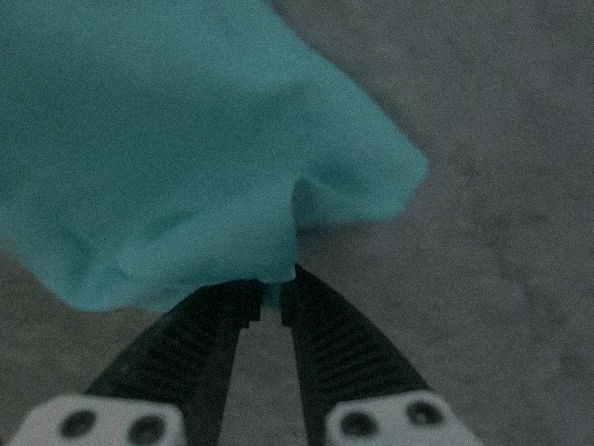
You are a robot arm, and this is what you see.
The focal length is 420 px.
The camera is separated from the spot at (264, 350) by 15.0cm.
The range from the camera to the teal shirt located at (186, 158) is 11.8cm.
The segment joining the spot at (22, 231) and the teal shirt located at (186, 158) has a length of 5.6cm.
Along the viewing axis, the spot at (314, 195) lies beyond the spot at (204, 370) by 3.0cm.
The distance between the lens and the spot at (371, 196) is 11.7cm.
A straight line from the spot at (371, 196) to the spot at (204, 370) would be 6.3cm long.
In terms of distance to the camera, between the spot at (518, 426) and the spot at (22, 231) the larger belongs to the spot at (518, 426).
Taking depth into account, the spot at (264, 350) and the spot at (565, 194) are 10.7cm apart.
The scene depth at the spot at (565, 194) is 12.1cm.
